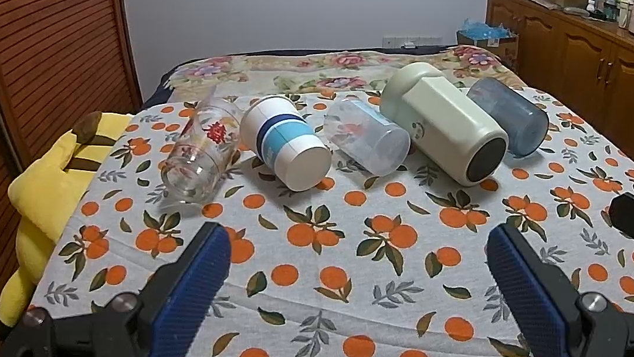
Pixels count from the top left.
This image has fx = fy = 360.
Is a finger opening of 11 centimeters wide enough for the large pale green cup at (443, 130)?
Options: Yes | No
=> Yes
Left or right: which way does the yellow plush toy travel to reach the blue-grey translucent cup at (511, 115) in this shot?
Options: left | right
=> right
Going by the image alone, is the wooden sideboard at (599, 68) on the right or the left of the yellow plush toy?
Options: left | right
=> right
